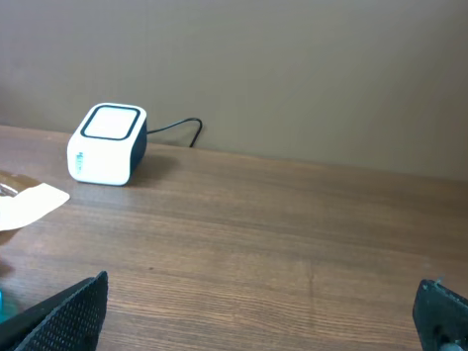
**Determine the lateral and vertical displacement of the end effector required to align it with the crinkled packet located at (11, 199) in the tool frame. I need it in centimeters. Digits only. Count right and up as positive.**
-30.7, -11.5

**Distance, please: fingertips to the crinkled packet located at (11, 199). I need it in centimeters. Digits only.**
42.4

